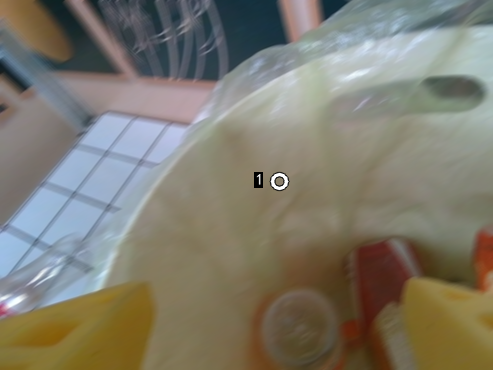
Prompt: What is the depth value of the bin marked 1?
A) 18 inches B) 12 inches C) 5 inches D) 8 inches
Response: D

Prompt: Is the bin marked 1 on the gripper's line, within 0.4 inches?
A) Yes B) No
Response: B

